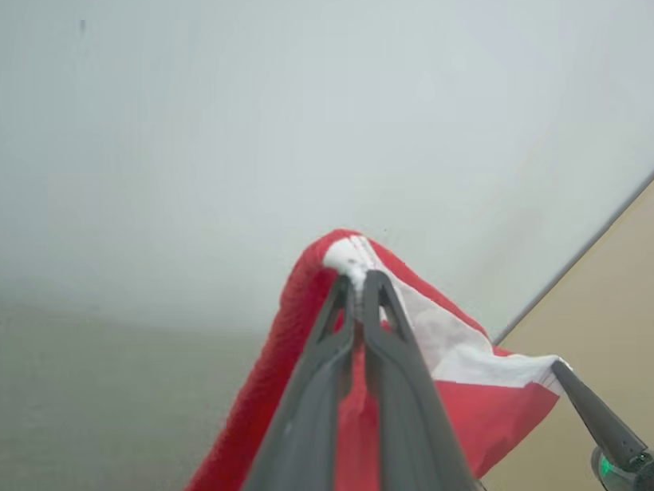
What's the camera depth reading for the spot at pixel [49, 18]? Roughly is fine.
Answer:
About 16 in.
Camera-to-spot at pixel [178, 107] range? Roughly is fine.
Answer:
About 19 in.
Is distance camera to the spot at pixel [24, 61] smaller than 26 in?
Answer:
Yep.
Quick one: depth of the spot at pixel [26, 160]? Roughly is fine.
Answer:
About 17 in.
